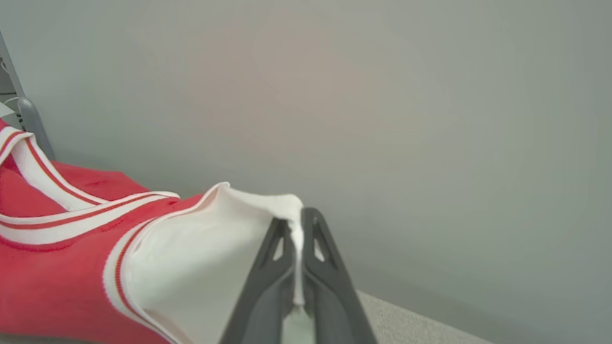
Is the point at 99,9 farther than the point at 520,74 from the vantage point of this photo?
Yes

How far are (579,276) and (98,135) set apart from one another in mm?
785

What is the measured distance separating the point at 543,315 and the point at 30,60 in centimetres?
93.5

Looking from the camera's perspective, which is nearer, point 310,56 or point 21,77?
point 310,56

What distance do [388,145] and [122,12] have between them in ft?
1.28

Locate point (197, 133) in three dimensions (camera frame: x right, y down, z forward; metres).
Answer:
(-0.165, -0.059, 0.509)

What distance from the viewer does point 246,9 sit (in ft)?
1.24

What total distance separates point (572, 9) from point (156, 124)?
528 mm

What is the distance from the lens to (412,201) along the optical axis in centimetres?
43.4

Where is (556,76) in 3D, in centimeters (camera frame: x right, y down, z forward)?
(22.3, -8.5, 31.1)

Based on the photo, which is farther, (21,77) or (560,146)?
(21,77)

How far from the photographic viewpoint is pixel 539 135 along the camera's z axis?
1.123ft

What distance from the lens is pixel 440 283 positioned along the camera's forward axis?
1.613 feet

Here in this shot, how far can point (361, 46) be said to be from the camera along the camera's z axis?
14.00 inches

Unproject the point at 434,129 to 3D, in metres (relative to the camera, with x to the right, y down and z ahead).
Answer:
(0.138, -0.045, 0.376)

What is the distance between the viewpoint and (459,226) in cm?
43.1

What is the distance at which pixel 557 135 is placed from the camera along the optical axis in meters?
0.34

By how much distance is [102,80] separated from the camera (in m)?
0.54

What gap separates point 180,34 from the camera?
0.43 m

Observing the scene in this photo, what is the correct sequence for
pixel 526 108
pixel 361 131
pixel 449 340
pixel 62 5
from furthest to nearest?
pixel 62 5 > pixel 361 131 > pixel 526 108 > pixel 449 340

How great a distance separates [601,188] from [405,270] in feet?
0.82

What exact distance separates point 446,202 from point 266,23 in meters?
0.30

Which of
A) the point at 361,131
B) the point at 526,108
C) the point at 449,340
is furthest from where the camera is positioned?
the point at 361,131
